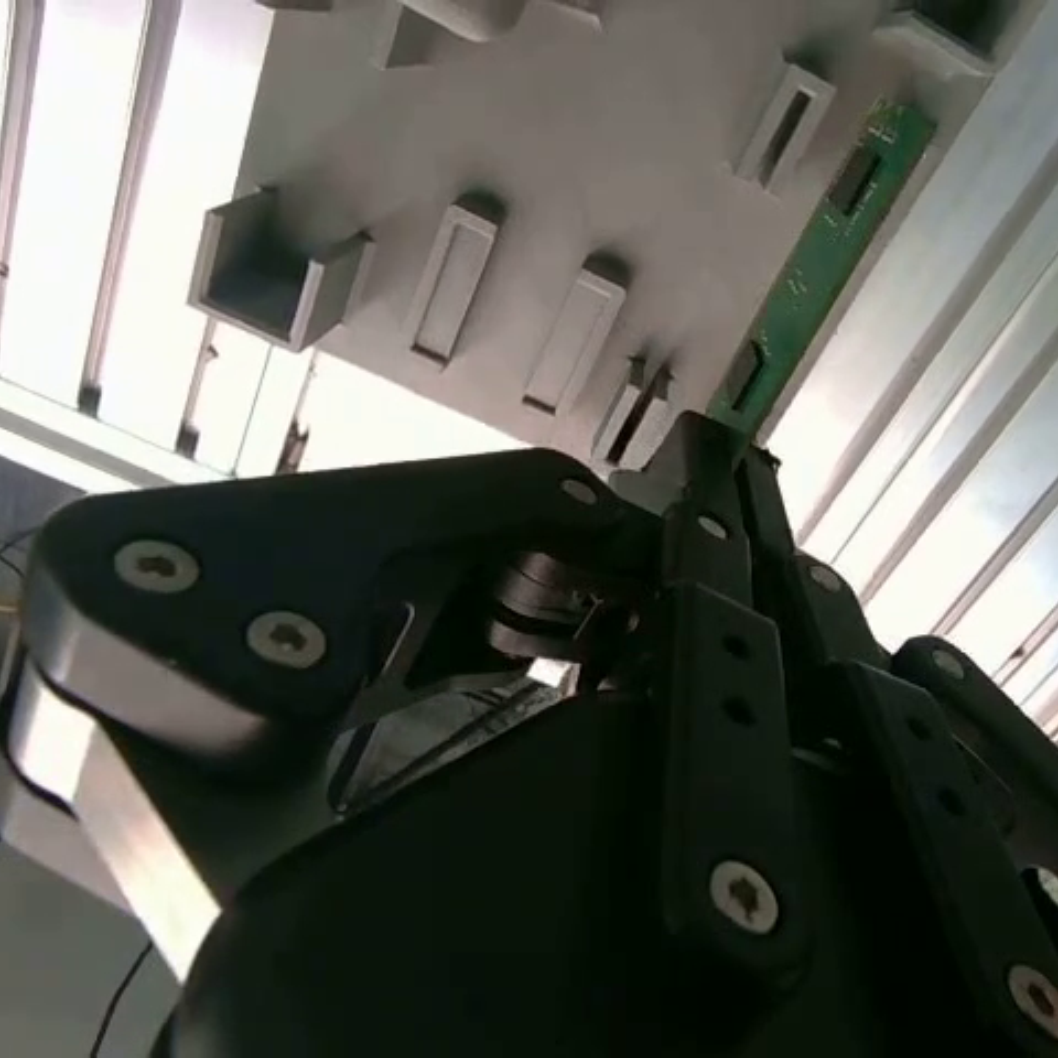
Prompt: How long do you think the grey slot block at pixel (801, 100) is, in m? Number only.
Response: 0.034

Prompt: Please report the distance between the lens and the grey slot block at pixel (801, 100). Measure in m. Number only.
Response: 0.259

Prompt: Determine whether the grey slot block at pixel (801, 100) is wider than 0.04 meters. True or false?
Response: False

